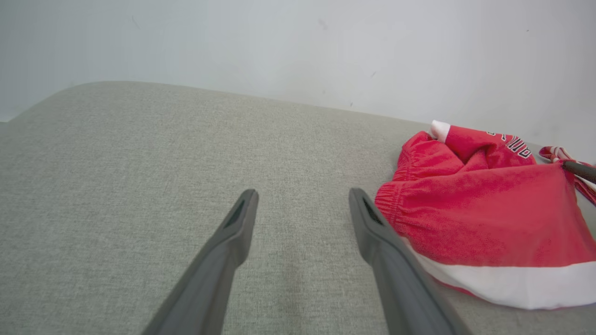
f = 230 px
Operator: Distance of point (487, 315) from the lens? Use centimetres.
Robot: 15.4 centimetres, roughly.
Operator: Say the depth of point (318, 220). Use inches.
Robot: 7.2 inches from the camera.
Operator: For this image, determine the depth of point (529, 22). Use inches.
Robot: 20.9 inches from the camera.
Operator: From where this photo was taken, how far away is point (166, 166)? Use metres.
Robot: About 0.204 metres.
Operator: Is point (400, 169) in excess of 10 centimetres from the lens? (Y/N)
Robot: Y.
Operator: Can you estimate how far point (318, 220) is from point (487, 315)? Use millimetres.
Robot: About 138 millimetres apart.
